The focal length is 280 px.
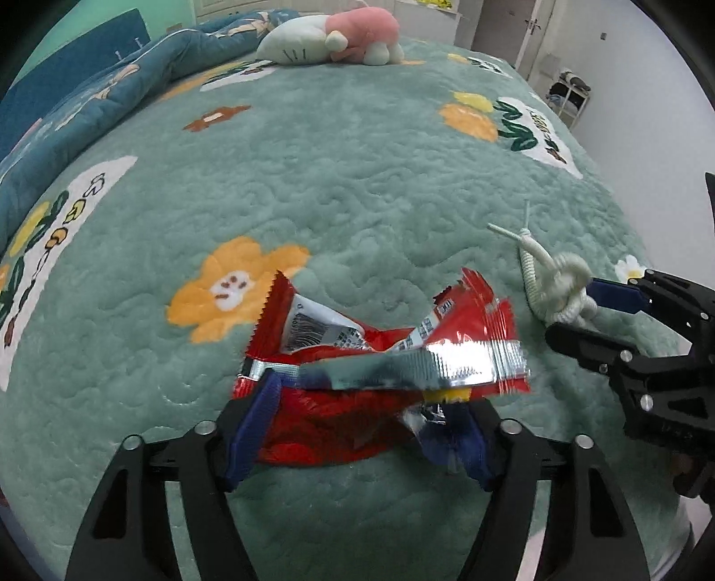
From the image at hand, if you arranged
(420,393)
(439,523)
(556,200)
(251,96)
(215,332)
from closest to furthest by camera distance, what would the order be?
(420,393)
(439,523)
(215,332)
(556,200)
(251,96)

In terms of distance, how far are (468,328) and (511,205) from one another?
0.518 feet

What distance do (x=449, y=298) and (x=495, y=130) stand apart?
0.296 metres

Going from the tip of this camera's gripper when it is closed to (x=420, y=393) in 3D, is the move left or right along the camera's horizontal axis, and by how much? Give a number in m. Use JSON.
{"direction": "right", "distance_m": 0.017}

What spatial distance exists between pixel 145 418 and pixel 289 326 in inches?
3.75

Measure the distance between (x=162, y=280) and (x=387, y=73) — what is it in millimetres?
438

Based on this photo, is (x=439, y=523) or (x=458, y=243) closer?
(x=439, y=523)

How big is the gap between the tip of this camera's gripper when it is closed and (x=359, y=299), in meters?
0.040

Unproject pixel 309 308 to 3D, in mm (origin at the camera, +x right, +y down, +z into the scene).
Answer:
(-19, 0, 111)

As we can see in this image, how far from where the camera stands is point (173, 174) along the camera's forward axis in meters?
0.193

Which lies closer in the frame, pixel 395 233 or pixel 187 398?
pixel 187 398

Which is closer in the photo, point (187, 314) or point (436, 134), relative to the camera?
point (187, 314)

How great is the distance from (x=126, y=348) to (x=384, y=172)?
210 millimetres

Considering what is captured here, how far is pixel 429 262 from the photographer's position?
0.491ft

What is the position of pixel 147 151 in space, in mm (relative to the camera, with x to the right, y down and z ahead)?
(-254, -189, 220)

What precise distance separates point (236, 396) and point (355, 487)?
6.5cm

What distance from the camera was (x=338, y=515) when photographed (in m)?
0.093

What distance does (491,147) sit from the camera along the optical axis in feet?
0.715

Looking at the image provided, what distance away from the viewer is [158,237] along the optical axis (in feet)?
0.515

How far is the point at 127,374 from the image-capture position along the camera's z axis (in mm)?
111

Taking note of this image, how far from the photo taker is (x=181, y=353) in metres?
0.122

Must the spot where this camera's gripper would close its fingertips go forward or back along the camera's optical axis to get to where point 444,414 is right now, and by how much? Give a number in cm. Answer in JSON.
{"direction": "back", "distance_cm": 3.6}

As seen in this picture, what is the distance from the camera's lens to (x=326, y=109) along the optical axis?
0.243 metres

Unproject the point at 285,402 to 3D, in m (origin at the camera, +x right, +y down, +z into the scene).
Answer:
(-0.027, 0.035, 0.097)

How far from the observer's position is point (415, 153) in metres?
0.199

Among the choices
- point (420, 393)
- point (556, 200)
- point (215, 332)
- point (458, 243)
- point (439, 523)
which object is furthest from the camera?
point (556, 200)

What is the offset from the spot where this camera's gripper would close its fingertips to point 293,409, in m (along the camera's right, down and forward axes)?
(-0.023, 0.003, -0.036)
